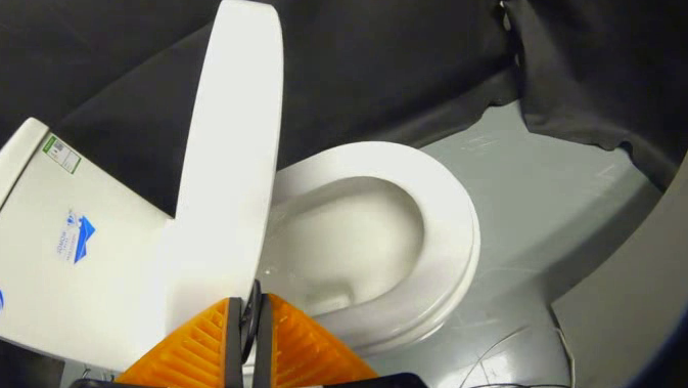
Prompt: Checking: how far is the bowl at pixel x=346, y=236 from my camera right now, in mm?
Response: 555 mm.

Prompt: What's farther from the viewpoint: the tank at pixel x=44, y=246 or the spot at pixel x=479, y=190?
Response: The spot at pixel x=479, y=190 is further away.

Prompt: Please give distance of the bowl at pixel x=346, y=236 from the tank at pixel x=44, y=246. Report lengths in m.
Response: They're about 0.451 m apart.

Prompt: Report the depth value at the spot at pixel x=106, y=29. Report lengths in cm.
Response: Around 45.2 cm.

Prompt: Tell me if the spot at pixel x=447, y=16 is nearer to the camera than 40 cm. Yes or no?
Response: no

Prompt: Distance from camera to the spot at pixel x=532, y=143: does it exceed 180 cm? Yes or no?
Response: no

